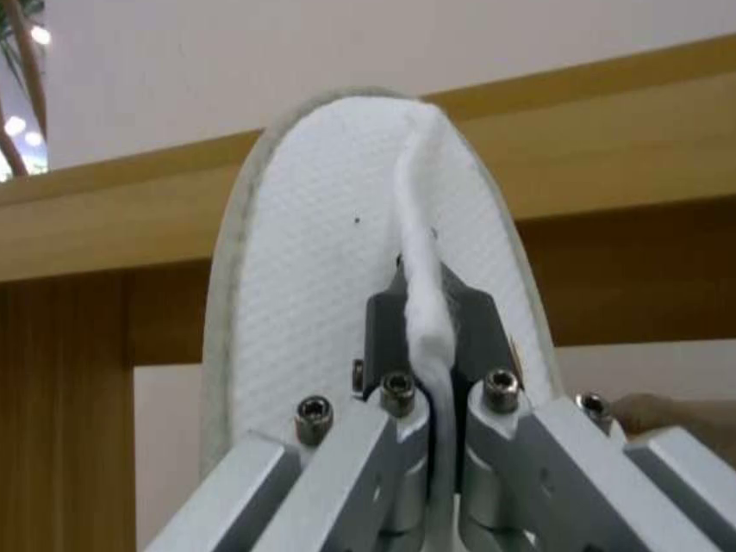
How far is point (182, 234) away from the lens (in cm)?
46.0

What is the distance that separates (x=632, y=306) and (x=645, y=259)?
0.185ft

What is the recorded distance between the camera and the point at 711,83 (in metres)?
0.33

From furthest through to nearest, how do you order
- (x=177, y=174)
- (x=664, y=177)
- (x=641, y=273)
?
(x=641, y=273), (x=177, y=174), (x=664, y=177)

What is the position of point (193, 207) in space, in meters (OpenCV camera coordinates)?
(-0.188, -0.056, 0.456)

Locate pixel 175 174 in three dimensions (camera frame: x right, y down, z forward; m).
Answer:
(-0.211, -0.084, 0.465)

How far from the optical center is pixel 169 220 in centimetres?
46.6

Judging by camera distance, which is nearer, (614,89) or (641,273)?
(614,89)

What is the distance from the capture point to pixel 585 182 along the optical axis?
0.35 meters

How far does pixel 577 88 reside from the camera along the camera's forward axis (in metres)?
0.35

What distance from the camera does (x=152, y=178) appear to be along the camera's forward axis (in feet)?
1.56

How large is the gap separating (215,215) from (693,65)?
455 millimetres

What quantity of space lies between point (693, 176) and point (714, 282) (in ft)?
1.17

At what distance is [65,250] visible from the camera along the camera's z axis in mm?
511

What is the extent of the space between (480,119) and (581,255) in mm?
354

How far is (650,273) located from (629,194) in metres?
0.34

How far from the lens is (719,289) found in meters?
0.58

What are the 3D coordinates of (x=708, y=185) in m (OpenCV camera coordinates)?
(0.279, -0.055, 0.326)

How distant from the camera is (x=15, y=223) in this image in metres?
0.54

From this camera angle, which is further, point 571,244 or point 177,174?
point 571,244

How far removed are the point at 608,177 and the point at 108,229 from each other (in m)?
0.53

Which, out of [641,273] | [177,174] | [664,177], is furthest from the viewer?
[641,273]
